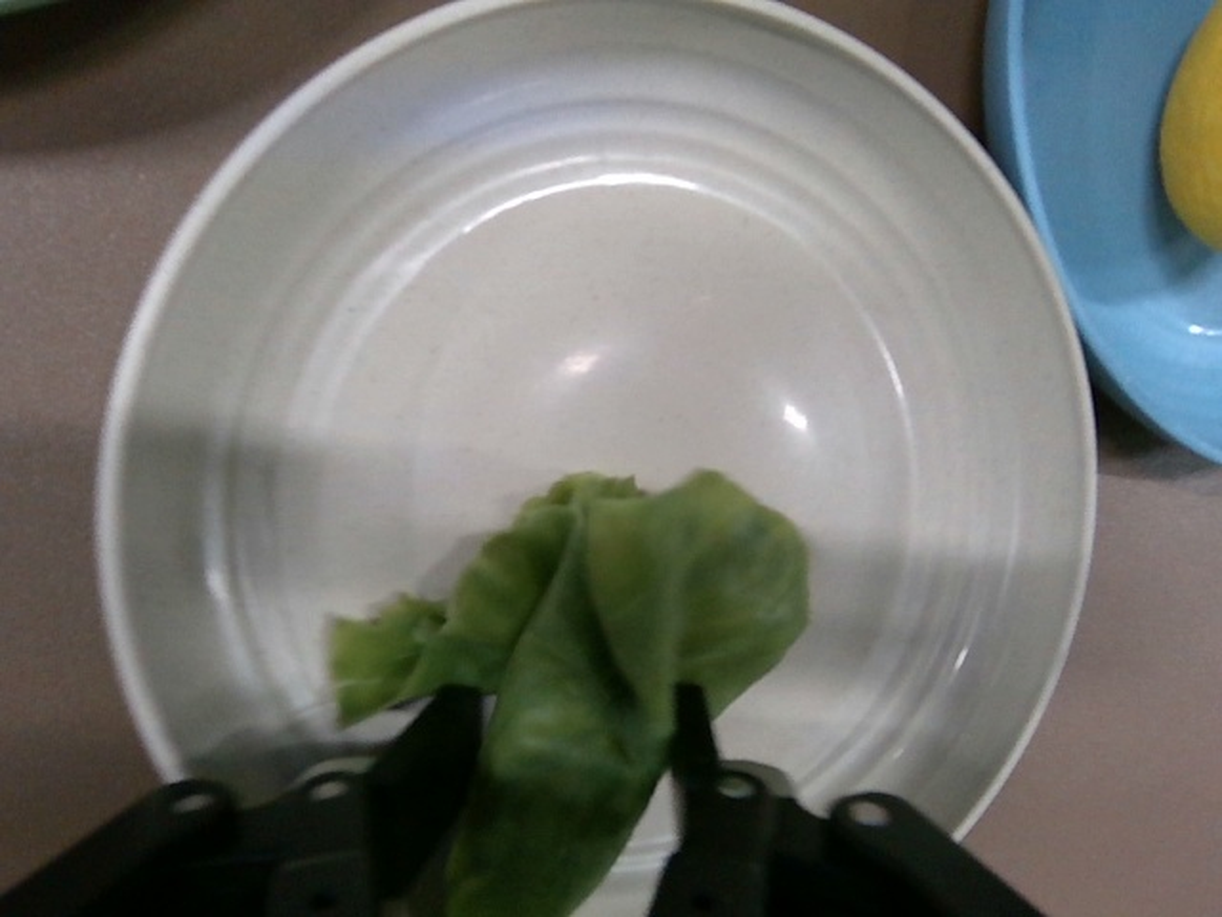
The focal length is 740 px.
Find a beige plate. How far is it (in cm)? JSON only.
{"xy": [575, 251], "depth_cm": 15.1}
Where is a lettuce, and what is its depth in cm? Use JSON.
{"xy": [594, 633], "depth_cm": 13.1}
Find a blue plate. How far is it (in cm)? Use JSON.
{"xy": [1108, 230], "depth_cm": 18.5}
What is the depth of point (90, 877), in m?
0.092
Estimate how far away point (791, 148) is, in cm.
14.9
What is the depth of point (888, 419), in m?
0.168
